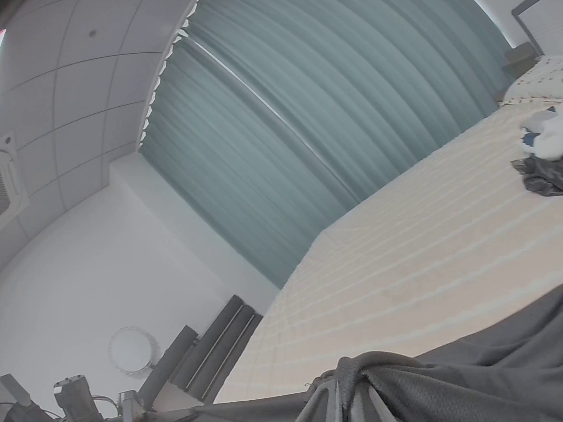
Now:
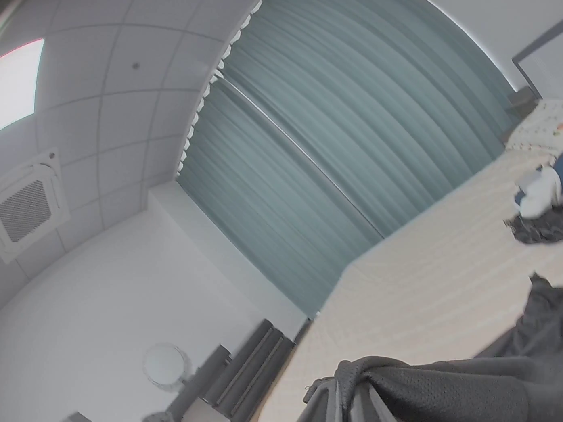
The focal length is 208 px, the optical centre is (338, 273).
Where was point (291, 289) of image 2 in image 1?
[263, 263]
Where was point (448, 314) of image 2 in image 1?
[432, 291]
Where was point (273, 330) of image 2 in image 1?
[244, 307]
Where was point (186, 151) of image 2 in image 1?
[148, 118]
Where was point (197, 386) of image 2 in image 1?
[164, 370]
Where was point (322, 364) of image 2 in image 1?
[274, 347]
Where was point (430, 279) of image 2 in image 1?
[408, 244]
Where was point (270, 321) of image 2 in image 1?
[241, 297]
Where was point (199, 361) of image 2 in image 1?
[167, 344]
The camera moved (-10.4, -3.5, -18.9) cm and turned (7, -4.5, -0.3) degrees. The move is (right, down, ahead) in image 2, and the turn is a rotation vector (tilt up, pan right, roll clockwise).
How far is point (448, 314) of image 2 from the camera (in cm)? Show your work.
In image 1: (432, 291)
Lens distortion: too large to triangulate
Depth by eye ≈ 53.7 cm
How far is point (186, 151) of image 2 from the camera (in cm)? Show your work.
In image 1: (148, 118)
Lens distortion: too large to triangulate
Depth by eye ≈ 212.4 cm
